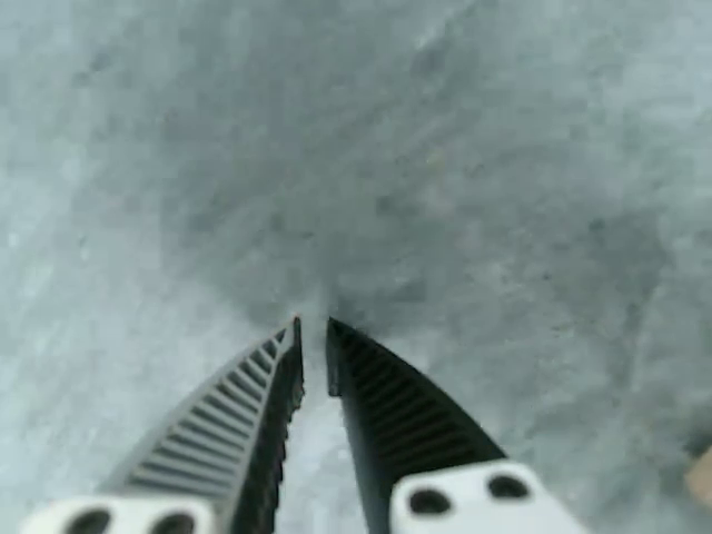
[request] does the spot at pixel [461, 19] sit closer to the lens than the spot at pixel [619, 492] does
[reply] Yes.
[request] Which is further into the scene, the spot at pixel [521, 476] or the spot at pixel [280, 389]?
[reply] The spot at pixel [280, 389].
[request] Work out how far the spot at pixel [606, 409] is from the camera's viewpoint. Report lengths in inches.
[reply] 5.1 inches.
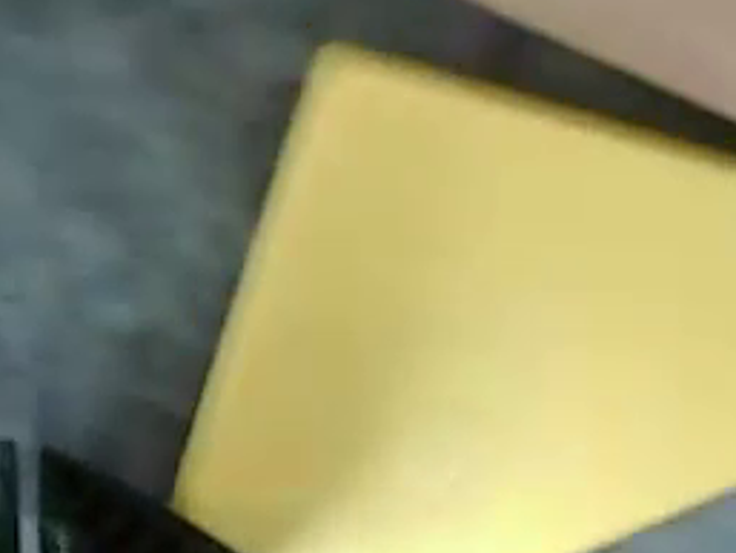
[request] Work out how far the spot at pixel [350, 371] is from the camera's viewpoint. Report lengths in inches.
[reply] 4.8 inches.
